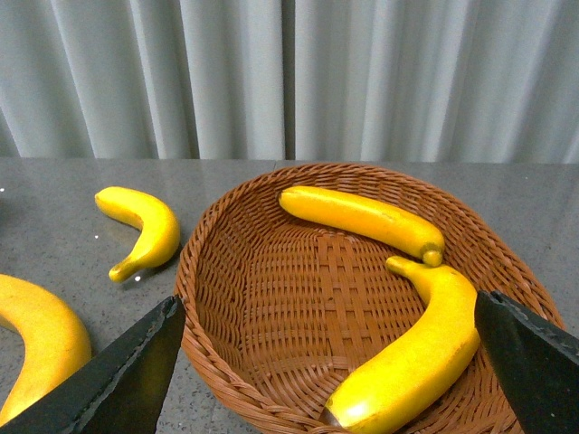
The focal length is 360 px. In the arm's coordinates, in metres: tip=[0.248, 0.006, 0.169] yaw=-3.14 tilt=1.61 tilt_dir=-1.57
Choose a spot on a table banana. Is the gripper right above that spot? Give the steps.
Table banana: pixel (55, 336)
Where the gripper would land: below the image
Error right in the image ≈ -0.173 m
Error up in the image ≈ 0.103 m
Image right, in the arm's axes = (cos(yaw), sin(yaw)) = (cos(-3.14), sin(-3.14)) = (-1.000, -0.002)
Image up, in the arm's axes = (-sin(yaw), cos(yaw)) = (0.002, -1.000)
Move = error right · image right + error up · image up = -0.173 · (-1.000, -0.002) + 0.103 · (0.002, -1.000) = (0.173, -0.103) m
Goal = tip + move = (0.248, 0.006) + (0.173, -0.103) = (0.421, -0.097) m
Length of the move = √(0.173² + (-0.103)²) = 0.201 m
Lined up (within 0.02 m)? 0.201 ≥ 0.02, so no
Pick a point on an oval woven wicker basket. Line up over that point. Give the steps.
Oval woven wicker basket: pixel (294, 300)
Where the gripper would land: below the image
Error right in the image ≈ -0.008 m
Error up in the image ≈ 0.168 m
Image right, in the arm's axes = (cos(yaw), sin(yaw)) = (cos(-3.14), sin(-3.14)) = (-1.000, -0.002)
Image up, in the arm's axes = (-sin(yaw), cos(yaw)) = (0.002, -1.000)
Move = error right · image right + error up · image up = -0.008 · (-1.000, -0.002) + 0.168 · (0.002, -1.000) = (0.008, -0.168) m
Goal = tip + move = (0.248, 0.006) + (0.008, -0.168) = (0.256, -0.162) m
Length of the move = √(0.008² + (-0.168)²) = 0.168 m
Already lined up (within 0.02 m)? 0.168 ≥ 0.02, so no
